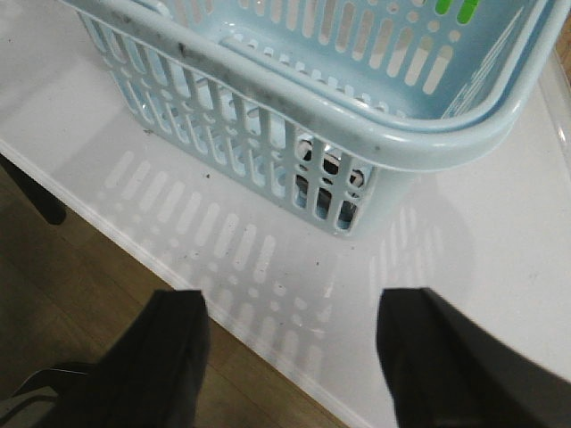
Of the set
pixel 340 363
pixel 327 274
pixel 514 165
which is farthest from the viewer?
pixel 514 165

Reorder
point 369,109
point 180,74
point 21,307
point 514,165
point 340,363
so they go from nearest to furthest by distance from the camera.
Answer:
point 369,109, point 180,74, point 340,363, point 514,165, point 21,307

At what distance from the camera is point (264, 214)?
38.1 cm

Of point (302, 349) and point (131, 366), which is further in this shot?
point (302, 349)

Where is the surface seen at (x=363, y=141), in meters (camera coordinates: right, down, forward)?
(0.036, -0.028, 0.198)

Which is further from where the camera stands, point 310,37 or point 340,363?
point 310,37

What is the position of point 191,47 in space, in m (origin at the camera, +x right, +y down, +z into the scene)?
(-0.044, -0.076, 0.214)

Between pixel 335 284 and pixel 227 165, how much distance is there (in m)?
0.132

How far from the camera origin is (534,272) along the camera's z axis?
1.210 ft

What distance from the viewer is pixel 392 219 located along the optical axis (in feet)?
1.267

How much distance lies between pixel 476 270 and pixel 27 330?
1.101 meters

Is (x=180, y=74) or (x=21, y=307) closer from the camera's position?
(x=180, y=74)

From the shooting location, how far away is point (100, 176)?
392 mm

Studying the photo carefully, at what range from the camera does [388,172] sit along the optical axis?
0.798 feet

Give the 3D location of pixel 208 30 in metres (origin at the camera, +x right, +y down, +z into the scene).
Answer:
(-0.078, -0.182, 0.464)

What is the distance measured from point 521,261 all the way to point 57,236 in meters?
1.167

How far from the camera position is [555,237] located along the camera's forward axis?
0.385 metres

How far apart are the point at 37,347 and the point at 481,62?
1.142 metres

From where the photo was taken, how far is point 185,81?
11.80 inches

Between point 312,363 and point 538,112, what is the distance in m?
0.342

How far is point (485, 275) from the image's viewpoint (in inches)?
14.40

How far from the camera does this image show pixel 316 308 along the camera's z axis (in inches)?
13.61

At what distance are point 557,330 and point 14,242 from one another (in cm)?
126.5
